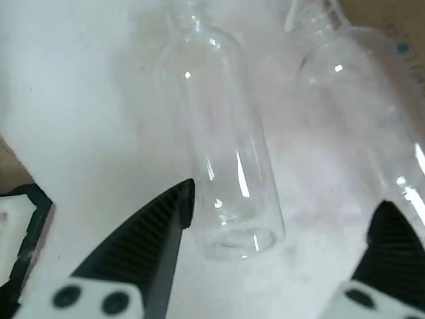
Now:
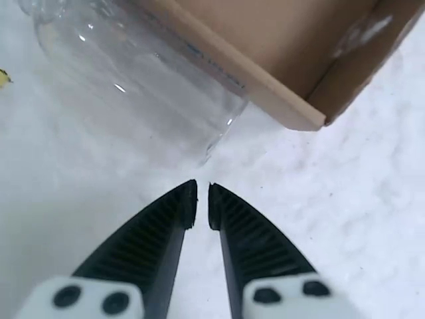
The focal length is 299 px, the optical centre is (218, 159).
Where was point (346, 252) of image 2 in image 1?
out of view
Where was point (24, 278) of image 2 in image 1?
hidden
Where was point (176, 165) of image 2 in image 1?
[341, 222]
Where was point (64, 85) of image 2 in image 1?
[267, 101]
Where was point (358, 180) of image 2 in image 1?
out of view
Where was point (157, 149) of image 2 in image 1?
[330, 198]
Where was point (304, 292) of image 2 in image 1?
on the gripper
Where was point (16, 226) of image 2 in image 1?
hidden
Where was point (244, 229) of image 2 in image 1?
on the gripper
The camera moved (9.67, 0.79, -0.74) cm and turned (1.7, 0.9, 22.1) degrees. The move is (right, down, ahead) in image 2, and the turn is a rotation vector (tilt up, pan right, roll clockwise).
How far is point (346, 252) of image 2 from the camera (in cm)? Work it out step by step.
Match in image 1: out of view, so can't triangulate
Depth by eye ≈ 17.4 cm
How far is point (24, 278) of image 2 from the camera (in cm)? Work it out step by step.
Match in image 1: hidden, so can't triangulate
Depth by eye ≈ 17.3 cm
